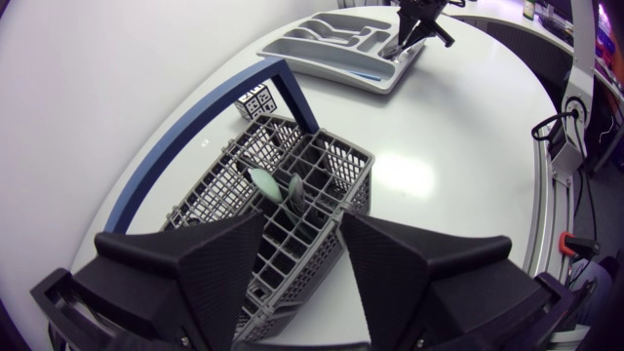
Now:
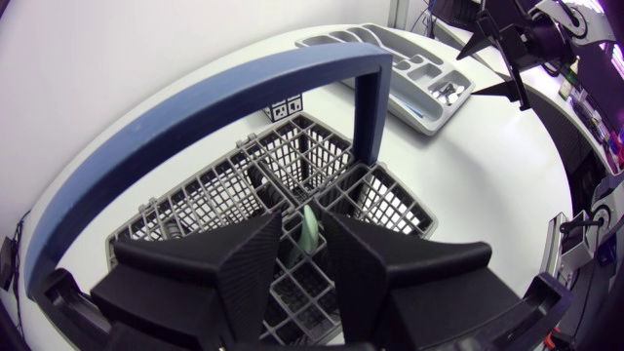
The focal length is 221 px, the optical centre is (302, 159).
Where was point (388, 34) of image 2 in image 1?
[337, 17]
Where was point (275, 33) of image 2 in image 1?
[240, 49]
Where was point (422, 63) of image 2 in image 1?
[370, 33]
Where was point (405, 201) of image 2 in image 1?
[346, 149]
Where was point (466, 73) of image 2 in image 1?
hidden
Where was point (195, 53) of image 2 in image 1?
[176, 88]
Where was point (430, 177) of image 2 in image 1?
[396, 128]
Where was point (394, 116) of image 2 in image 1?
[354, 87]
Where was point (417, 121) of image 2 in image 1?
[371, 85]
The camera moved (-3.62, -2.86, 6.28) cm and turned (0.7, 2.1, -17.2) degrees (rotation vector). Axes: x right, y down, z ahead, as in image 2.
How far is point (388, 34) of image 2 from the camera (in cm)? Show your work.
In image 1: (337, 17)
Lens distortion: too large to triangulate
Depth by eye ≈ 52.6 cm
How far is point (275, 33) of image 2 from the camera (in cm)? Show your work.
In image 1: (240, 49)
Lens distortion: too large to triangulate
Depth by eye ≈ 66.6 cm
